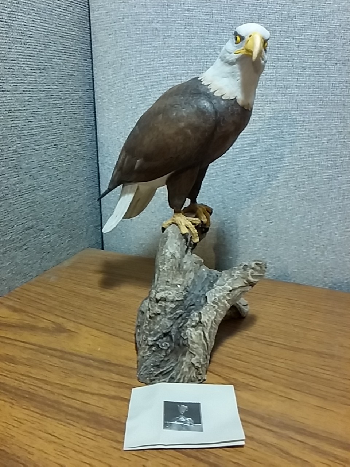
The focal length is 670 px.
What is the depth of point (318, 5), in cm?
80.5
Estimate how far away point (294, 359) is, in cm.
71.4
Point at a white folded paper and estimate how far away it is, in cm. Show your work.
Pixel: (183, 417)
Edge pixels: (127, 418), (238, 415)
Apparent size = sqrt((238 - 127)^2 + (418 - 415)^2) = 111 px
Actual size: about 10.4 cm
Distance = focal length * actual size / apparent size = 670 * 10.4 / 111 = 62.8 cm
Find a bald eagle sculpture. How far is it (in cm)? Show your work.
Pixel: (190, 133)
Edge pixels: (106, 232), (263, 28)
Apparent size = sqrt((263 - 106)^2 + (232 - 28)^2) = 257 px
Actual size: about 28.2 cm
Distance = focal length * actual size / apparent size = 670 * 28.2 / 257 = 73.5 cm
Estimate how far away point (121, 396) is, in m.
0.656
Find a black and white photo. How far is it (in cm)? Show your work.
Pixel: (182, 416)
Edge pixels: (163, 413), (201, 420)
Apparent size = sqrt((201 - 163)^2 + (420 - 413)^2) = 39 px
Actual size: about 3.6 cm
Distance = focal length * actual size / apparent size = 670 * 3.6 / 39 = 61.8 cm
